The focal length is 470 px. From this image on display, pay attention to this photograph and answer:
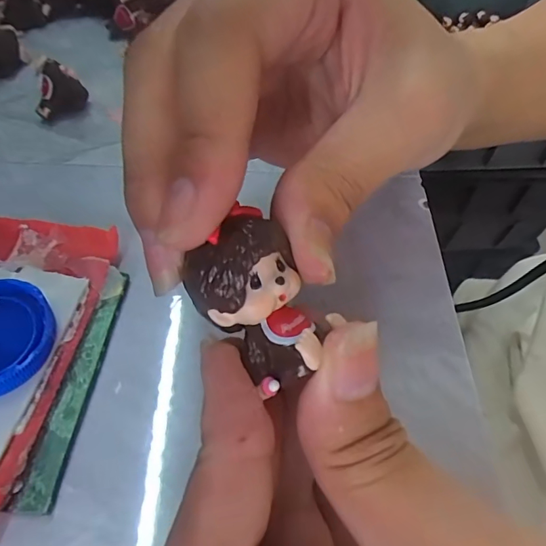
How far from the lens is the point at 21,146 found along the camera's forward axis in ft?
0.673

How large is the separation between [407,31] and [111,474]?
0.140m

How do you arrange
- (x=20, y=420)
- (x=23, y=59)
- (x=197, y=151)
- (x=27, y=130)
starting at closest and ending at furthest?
(x=197, y=151), (x=20, y=420), (x=27, y=130), (x=23, y=59)

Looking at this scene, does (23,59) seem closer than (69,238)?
No

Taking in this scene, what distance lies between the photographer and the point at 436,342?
0.162m

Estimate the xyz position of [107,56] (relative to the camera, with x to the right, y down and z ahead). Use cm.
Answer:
(-8.5, -11.2, 24.5)

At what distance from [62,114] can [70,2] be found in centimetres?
9.2

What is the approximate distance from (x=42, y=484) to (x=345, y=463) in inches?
3.45

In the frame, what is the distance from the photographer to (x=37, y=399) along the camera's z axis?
0.456ft

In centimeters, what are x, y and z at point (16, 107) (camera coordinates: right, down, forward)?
(-11.9, -7.7, 22.0)

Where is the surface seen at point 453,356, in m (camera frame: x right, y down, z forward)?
(0.061, 0.028, 0.160)

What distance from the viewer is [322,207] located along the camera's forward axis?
108mm

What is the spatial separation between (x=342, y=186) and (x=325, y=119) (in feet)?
0.152

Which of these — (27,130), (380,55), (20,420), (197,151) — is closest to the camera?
(197,151)

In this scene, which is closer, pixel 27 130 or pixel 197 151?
pixel 197 151

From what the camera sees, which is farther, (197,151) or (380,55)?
(380,55)

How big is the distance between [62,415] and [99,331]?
28 millimetres

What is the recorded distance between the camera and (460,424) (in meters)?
0.145

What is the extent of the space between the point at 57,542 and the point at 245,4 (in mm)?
135

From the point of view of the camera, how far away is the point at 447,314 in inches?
6.62

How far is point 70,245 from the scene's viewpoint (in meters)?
0.169

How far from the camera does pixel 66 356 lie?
14.8 centimetres

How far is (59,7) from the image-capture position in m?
0.259
